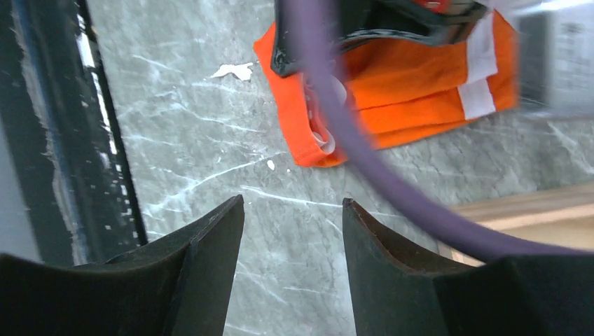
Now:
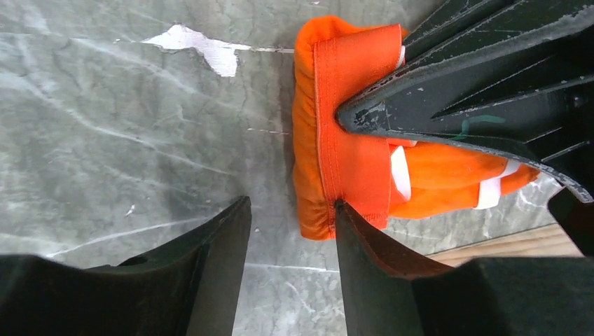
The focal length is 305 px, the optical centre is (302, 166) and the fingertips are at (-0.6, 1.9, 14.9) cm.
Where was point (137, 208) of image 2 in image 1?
[222, 158]
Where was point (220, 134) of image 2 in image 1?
[251, 109]
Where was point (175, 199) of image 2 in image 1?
[237, 151]
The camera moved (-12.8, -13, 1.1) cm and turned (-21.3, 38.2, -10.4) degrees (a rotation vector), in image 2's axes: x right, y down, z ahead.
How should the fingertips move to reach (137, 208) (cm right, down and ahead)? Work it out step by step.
Match in image 1: (222, 158)
Lens distortion: small
With the camera's turn undone = (222, 158) rotated by (21.3, -38.2, 10.4) degrees = (-121, -71)
Shift in y = -71 - 208 = -279 px
Pixels from centre = -71 - 166 = -237 px
Depth = (focal length × move down - pixels from centre × move ahead) / shift = (305 × (-13) - (-237) × 1.1) / (-279) = (-3965 - (-260.7)) / (-279) = -3704.3 / (-279) = 13.3 cm
Right of the camera = (x - centre x) × depth / focal length = (137 - 302) × 13.3 / 305 = -7.2 cm
Down from the camera = (y - centre y) × depth / focal length = (208 - 166) × 13.3 / 305 = 1.8 cm
From the fingertips = (right, down, depth) - fingertips = (-7.2, 1.8, 13.3) - (-0.6, 1.9, 14.9) = (-6.6, -0.1, -1.6) cm
Would closing now pinch that exact spot? no
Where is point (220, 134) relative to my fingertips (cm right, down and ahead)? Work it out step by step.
Match in image 1: (251, 109)
Lens distortion: small
With the camera's turn undone = (251, 109) rotated by (21.3, -38.2, 10.4) degrees = (-46, -142)
Shift in y = -142 - 134 = -276 px
Pixels from centre = -142 - 166 = -308 px
Depth = (focal length × move down - pixels from centre × move ahead) / shift = (305 × (-13) - (-308) × 1.1) / (-276) = (-3965 - (-338.8)) / (-276) = -3626.2 / (-276) = 13.1 cm
Right of the camera = (x - centre x) × depth / focal length = (220 - 302) × 13.1 / 305 = -3.5 cm
Down from the camera = (y - centre y) × depth / focal length = (134 - 166) × 13.1 / 305 = -1.4 cm
From the fingertips = (right, down, depth) - fingertips = (-3.5, -1.4, 13.1) - (-0.6, 1.9, 14.9) = (-2.9, -3.3, -1.8) cm
Would closing now pinch that exact spot? no
